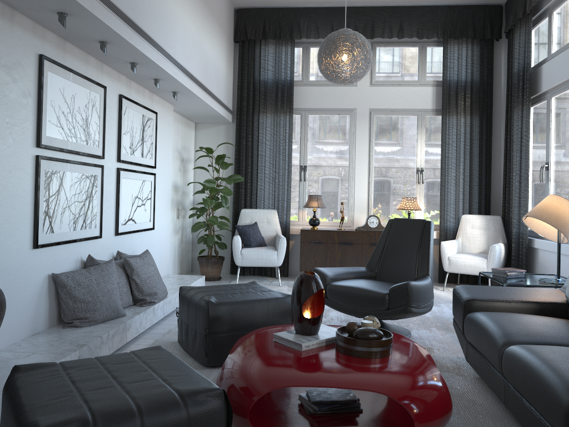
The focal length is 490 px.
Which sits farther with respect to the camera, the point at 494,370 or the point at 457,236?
the point at 457,236

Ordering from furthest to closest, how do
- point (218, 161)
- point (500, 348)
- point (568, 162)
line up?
point (218, 161) → point (568, 162) → point (500, 348)

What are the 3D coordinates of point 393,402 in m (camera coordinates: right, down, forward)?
(0.50, 0.96, 2.27)

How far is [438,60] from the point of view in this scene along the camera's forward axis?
600 centimetres

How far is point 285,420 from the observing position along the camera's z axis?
81.6 inches

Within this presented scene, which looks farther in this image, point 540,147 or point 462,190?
point 462,190

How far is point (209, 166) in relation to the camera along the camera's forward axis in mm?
5800

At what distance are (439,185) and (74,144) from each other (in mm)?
4308

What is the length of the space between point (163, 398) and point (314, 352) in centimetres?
82

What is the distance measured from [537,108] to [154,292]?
4.27 meters

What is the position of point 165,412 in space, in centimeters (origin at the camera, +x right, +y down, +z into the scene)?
(-33, 60, 136)

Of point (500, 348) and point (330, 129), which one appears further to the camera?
point (330, 129)

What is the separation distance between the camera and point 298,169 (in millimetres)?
6142

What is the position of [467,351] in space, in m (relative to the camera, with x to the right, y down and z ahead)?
(1.03, 0.89, 2.78)

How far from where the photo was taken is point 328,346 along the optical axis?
2147mm

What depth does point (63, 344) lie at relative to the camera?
2.58 metres

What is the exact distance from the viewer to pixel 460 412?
219cm

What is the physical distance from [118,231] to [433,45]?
4317mm

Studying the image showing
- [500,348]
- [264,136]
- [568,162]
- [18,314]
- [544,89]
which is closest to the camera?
[500,348]

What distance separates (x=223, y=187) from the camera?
5609 mm

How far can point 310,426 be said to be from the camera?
202 centimetres

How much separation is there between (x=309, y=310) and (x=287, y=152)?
3.87m

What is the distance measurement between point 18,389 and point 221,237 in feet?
15.5
